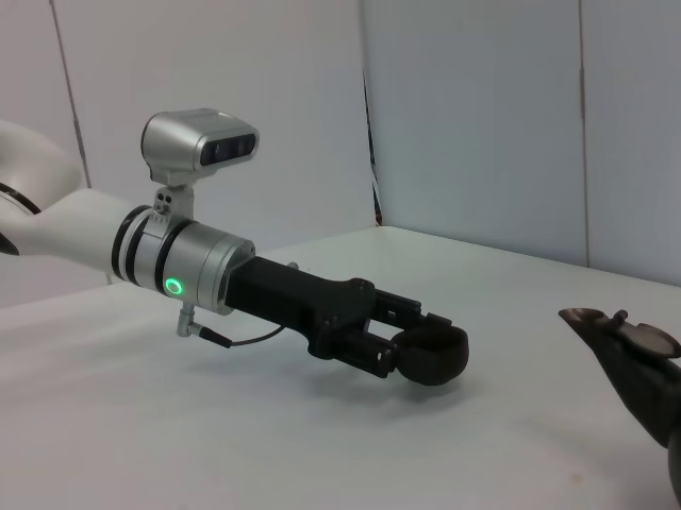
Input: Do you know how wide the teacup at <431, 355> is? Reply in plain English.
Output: The teacup at <431, 355> measures 2.1 in across.
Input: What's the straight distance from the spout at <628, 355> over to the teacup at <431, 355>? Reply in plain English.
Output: Straight-line distance, the spout at <628, 355> to the teacup at <431, 355>: 5.4 in.
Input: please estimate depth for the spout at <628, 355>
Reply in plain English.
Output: The distance between the lens and the spout at <628, 355> is 11.6 in.
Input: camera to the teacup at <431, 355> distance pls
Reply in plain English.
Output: The distance between the camera and the teacup at <431, 355> comes out to 16.1 in.
